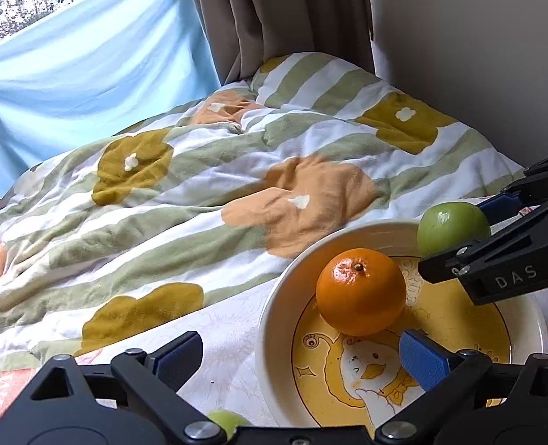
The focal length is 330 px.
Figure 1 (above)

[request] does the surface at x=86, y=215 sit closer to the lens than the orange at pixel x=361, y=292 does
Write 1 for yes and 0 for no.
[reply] 0
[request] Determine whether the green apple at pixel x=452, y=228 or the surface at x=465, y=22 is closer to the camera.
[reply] The green apple at pixel x=452, y=228.
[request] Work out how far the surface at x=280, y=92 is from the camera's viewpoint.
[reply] About 98.6 centimetres.
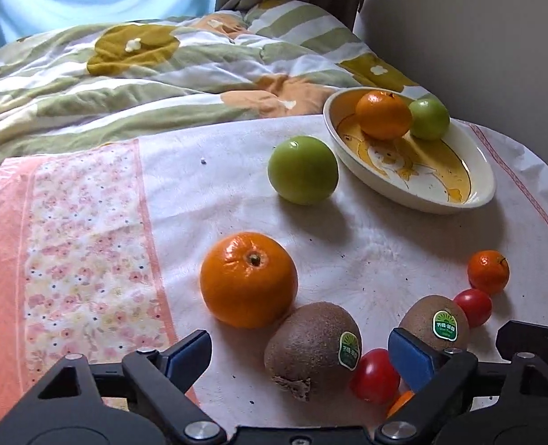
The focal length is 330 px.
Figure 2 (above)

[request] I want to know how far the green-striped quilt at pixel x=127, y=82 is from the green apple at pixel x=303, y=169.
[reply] About 64.1 centimetres.
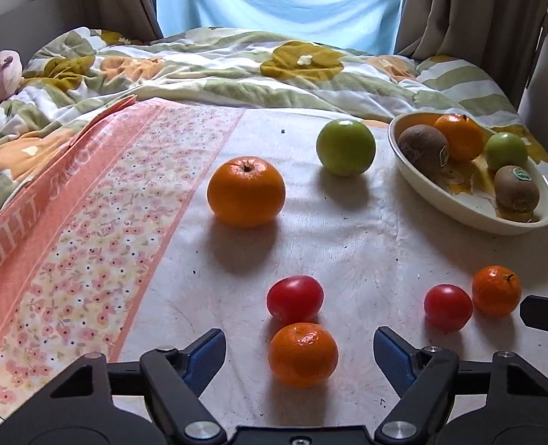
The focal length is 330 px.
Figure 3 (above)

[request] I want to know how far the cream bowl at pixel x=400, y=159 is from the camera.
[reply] About 28.3 centimetres.
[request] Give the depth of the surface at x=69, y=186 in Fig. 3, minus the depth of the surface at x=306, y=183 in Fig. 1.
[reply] -35.2 centimetres.
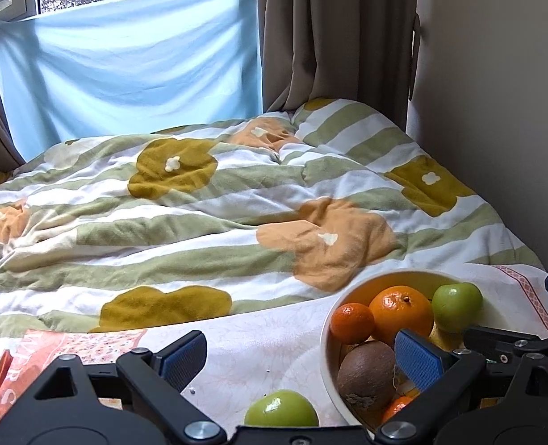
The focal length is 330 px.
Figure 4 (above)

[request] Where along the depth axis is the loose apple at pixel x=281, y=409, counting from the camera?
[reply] About 20.6 centimetres.
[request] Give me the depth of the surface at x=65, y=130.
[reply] About 124.6 centimetres.
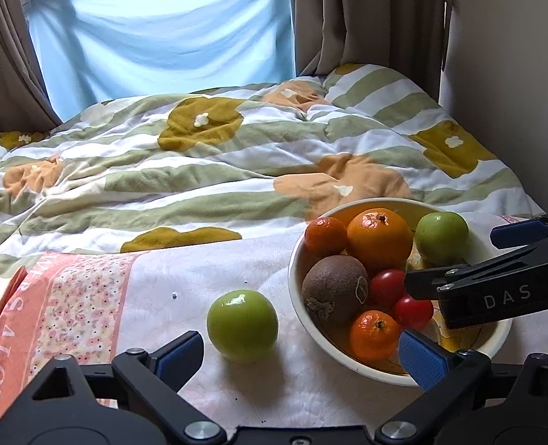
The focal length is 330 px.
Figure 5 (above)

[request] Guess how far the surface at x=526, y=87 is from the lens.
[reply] About 74.3 centimetres.
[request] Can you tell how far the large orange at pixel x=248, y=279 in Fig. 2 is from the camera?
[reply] About 17.9 centimetres.
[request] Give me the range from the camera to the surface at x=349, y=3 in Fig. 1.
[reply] About 106.3 centimetres.
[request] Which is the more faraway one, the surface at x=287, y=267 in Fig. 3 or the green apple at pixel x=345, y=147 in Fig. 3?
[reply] The green apple at pixel x=345, y=147 in Fig. 3.
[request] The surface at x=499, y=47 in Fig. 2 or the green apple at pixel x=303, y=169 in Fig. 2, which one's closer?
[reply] The green apple at pixel x=303, y=169 in Fig. 2.
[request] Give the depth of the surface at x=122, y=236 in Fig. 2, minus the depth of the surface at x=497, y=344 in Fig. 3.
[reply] 4.7 centimetres.
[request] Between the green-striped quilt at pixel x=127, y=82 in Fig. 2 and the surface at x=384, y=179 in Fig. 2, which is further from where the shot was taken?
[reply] The green-striped quilt at pixel x=127, y=82 in Fig. 2.
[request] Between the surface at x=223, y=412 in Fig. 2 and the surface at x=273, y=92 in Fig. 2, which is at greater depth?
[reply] The surface at x=273, y=92 in Fig. 2.
